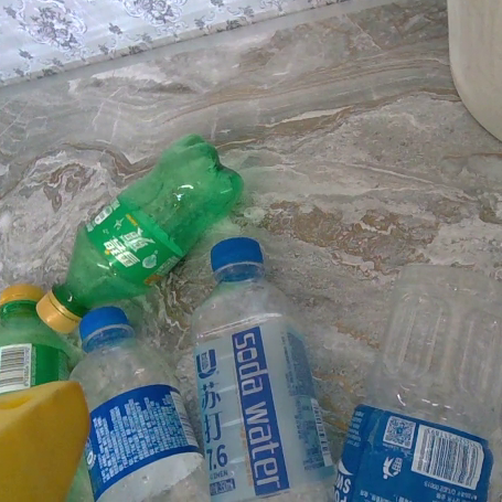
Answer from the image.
Trimming a strip off just one side edge, which side, right or left, would you crop to cut out the green bottle seen at <151, 231> but keep the blue-label bottle seen at <437, 381>?
Answer:
left
If your eyes travel up the frame, which of the blue-label bottle seen at <437, 381> or the green bottle seen at <151, 231> is the final one they meet?
Answer:
the green bottle
After rotating the image 180 degrees, would the green bottle seen at <151, 231> be shown lower than the blue-label bottle seen at <437, 381>?
Answer:
yes
If the centre marker had to be moved to sit on the blue-label bottle seen at <437, 381>, should the marker go left or right?
Answer:
right
Judging sizes from this photo as if everything were the same distance away, would you overestimate or underestimate the size of the blue-label bottle seen at <437, 381> relative to the green bottle seen at <151, 231>?
Answer:
overestimate
